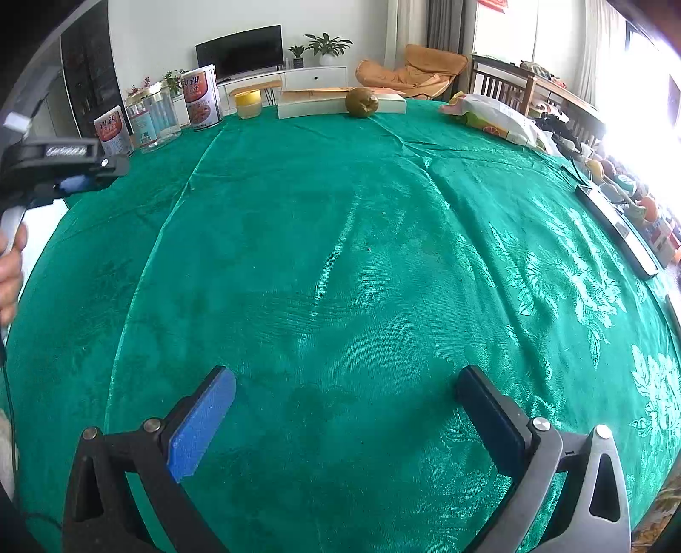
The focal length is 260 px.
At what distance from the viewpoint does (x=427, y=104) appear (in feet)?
1.346

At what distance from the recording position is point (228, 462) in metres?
0.087

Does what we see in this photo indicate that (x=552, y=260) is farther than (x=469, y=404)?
Yes

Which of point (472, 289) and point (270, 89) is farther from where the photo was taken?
point (270, 89)

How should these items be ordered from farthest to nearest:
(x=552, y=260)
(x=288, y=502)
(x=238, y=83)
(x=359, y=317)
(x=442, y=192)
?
(x=238, y=83), (x=442, y=192), (x=552, y=260), (x=359, y=317), (x=288, y=502)

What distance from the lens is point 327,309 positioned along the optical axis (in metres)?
0.134

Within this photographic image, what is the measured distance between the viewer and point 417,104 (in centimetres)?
39.7

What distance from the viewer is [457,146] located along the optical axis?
0.872 ft

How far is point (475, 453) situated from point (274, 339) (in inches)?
4.27

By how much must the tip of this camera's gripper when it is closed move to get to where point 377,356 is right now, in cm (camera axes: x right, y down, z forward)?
(1.4, -0.7, -1.1)

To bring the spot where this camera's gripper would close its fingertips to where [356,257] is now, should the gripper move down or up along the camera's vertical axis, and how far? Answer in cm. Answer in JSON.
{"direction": "up", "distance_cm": 5.7}

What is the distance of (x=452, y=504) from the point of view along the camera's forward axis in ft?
0.246

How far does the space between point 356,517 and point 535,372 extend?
111 mm

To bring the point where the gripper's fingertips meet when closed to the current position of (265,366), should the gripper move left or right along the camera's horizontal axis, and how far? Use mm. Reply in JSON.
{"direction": "left", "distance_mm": 38}

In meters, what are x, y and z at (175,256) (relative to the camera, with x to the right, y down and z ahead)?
(-0.121, -0.026, 0.159)

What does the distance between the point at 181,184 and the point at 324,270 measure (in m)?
0.207

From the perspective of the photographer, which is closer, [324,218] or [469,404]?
[469,404]

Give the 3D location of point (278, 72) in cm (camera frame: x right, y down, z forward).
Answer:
(-63.4, -210.3, 178.8)

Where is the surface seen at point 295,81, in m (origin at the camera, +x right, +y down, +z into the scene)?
(-0.471, -2.029, 1.892)

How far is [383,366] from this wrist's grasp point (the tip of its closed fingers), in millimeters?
22

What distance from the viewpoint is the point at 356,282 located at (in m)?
0.144

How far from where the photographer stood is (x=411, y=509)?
76mm

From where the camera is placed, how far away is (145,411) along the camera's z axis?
0.315ft

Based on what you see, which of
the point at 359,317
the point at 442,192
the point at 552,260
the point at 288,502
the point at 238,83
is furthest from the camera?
the point at 238,83

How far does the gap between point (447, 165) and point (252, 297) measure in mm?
224

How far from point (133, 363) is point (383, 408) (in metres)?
0.139

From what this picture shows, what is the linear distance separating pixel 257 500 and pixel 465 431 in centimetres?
9.4
